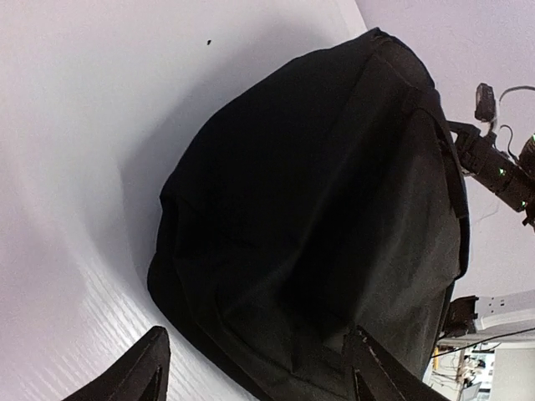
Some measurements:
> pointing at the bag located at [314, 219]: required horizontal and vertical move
Right by 2.6 centimeters; up by 1.7 centimeters
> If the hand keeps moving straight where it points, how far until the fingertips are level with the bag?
~5.7 centimeters
